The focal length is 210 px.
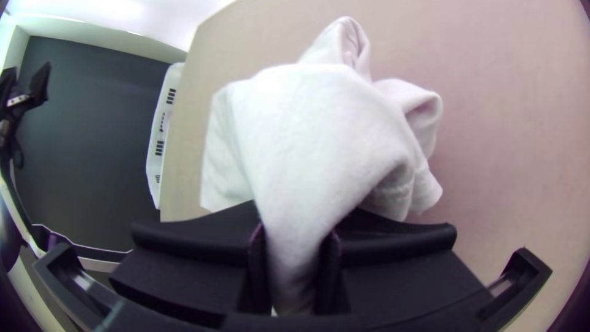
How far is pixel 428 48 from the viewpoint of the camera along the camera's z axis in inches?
5.00

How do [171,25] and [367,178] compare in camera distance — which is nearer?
[367,178]

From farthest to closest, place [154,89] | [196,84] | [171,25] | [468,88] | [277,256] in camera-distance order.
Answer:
[154,89]
[171,25]
[196,84]
[468,88]
[277,256]

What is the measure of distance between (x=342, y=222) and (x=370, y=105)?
3.9 centimetres

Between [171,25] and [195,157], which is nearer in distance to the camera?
[195,157]

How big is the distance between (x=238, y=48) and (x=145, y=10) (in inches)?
22.36

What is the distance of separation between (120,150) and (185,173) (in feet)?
3.689

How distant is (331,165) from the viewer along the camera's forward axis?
63 millimetres

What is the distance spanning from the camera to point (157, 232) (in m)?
0.036

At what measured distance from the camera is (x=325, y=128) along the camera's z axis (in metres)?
0.068

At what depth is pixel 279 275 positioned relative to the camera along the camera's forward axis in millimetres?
60

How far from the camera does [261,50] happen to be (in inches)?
10.79

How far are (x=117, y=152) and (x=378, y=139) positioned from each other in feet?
5.116

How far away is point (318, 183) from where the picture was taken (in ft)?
0.205

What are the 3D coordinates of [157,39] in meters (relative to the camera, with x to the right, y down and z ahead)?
(-0.677, -0.500, 0.784)

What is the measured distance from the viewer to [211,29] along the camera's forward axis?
456 mm

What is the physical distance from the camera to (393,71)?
0.147 metres

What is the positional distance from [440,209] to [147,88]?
163.0 cm

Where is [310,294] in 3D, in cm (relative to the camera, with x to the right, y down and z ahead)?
(0.6, 5.8, 6.4)

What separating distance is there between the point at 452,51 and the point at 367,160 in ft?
0.422

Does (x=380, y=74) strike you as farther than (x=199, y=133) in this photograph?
No

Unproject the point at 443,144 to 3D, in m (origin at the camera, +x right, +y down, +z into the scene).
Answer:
(0.099, 0.003, 0.116)

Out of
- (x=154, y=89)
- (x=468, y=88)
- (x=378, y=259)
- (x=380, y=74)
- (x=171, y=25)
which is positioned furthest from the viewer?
(x=154, y=89)
